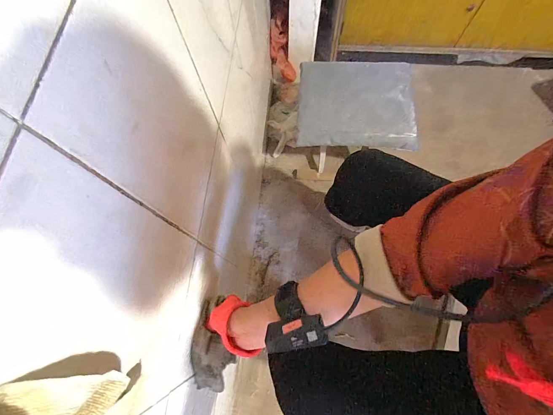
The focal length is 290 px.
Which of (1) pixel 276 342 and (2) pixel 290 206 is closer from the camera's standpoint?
(1) pixel 276 342

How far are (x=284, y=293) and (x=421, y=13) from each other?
3.464 feet

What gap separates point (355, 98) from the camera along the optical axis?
2.663 ft

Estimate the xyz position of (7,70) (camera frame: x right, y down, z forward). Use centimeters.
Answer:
(-13.3, -6.7, 14.2)

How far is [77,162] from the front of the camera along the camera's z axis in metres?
0.192

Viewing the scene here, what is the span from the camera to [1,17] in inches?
5.42

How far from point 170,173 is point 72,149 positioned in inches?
5.95

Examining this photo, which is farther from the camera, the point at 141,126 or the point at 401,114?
the point at 401,114

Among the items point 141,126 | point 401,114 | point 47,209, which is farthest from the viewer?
point 401,114

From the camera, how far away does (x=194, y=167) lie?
411 millimetres

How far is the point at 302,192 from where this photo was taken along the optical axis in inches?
41.39

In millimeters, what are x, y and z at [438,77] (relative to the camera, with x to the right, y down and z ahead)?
(654, -526, 1171)

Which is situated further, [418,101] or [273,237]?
[418,101]

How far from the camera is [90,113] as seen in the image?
0.668 feet

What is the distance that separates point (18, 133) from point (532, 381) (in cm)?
34.5

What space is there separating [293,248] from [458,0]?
37.34 inches

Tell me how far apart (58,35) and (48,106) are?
0.139 feet

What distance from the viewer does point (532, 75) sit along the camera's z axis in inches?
47.33

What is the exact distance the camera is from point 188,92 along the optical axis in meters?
0.367

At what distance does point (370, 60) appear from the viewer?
3.752 feet

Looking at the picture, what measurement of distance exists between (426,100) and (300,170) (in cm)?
59.3

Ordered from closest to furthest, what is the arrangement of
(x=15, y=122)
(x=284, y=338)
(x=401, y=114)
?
(x=15, y=122) → (x=284, y=338) → (x=401, y=114)

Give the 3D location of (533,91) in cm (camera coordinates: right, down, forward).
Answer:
(105.2, -47.4, 118.7)
